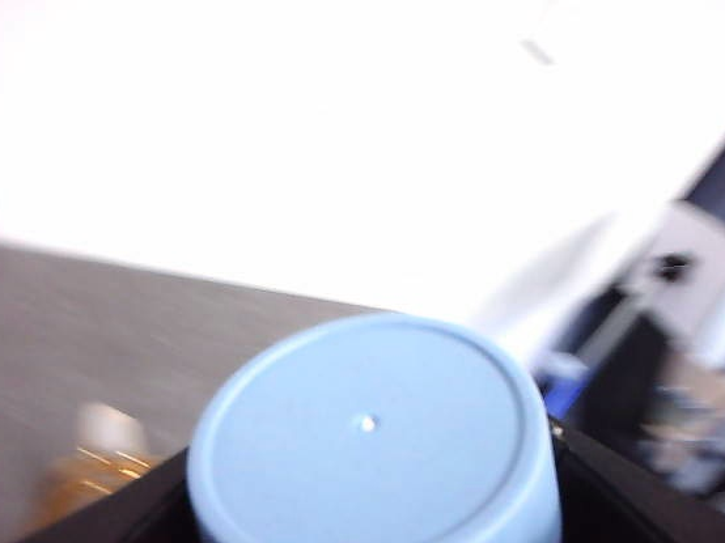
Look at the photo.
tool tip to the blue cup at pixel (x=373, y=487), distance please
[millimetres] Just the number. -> 51
